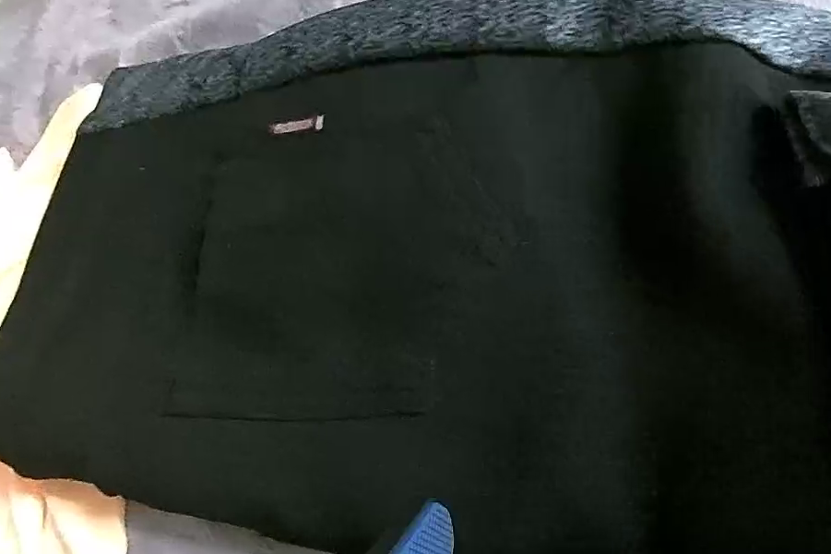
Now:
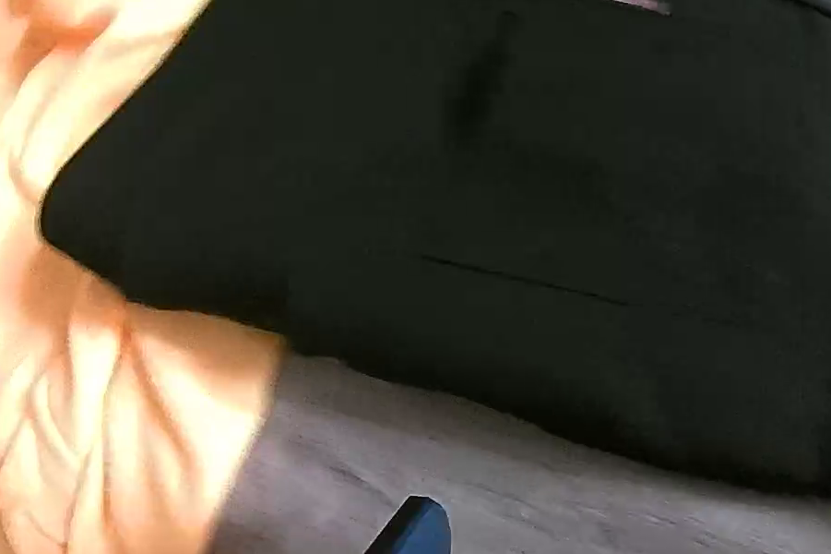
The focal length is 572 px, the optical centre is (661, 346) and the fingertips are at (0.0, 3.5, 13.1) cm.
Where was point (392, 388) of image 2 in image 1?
[179, 516]
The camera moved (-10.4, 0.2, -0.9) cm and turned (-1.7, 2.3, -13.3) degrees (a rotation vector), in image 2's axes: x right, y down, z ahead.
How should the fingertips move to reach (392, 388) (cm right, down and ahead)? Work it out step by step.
Match in image 1: (179, 516)
Lens distortion: too large to triangulate
Depth by eye: about 14.6 cm
Right of the camera: about -7.5 cm
Down from the camera: about 1.1 cm
Offset = (right, down, depth) - fingertips = (-7.5, 1.1, 14.6) - (0.0, 3.5, 13.1) = (-7.5, -2.4, 1.5) cm
Between the fingers? no
